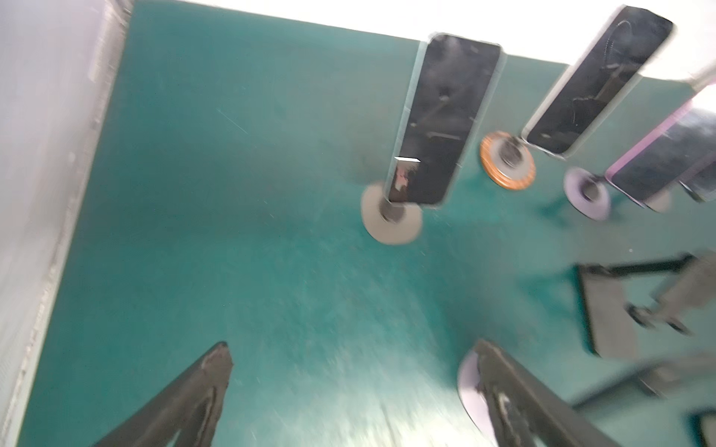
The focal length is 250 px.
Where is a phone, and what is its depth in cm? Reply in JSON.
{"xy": [595, 82], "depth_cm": 28.3}
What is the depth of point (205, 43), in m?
0.364
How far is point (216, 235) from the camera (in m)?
0.284
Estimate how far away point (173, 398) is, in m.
0.067
